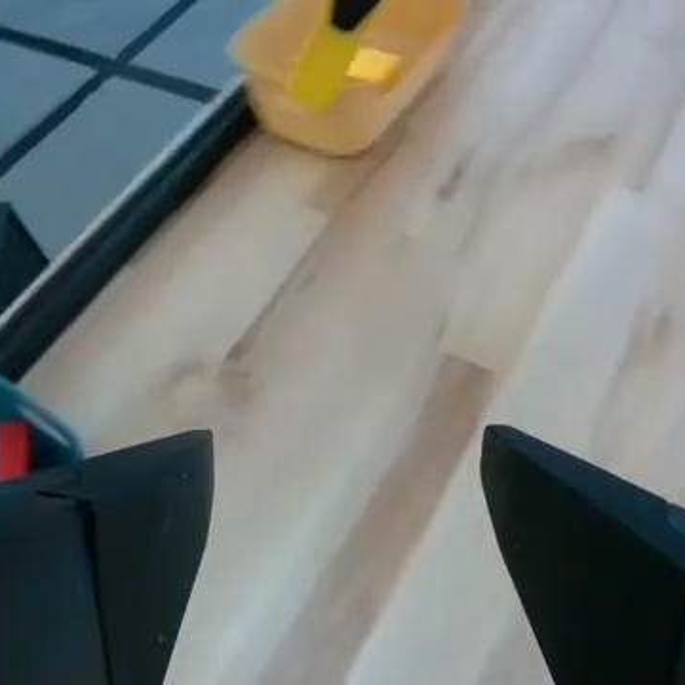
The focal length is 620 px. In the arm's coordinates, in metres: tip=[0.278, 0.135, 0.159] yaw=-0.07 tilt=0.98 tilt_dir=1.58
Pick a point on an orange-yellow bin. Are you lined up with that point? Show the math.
Orange-yellow bin: pixel (394, 37)
Going straight down, the gripper lands at: (368, 642)
Gap right in the picture ≈ 0.049 m
Gap up in the picture ≈ 0.383 m
Picture right, in the arm's axes = (cos(yaw), sin(yaw)) = (cos(-0.07), sin(-0.07)) = (0.998, -0.070)
Picture up, in the arm's axes = (-sin(yaw), cos(yaw)) = (0.070, 0.998)
Move = gap right * picture right + gap up * picture up = 0.049 * (0.998, -0.070) + 0.383 * (0.070, 0.998) = (0.076, 0.379) m
Goal = tip + move = (0.278, 0.135) + (0.076, 0.379) = (0.354, 0.514) m
Distance to move = sqrt(0.076^2 + 0.379^2) = 0.387 m
Lined up (within 0.02 m)? 0.387 >= 0.02, so no
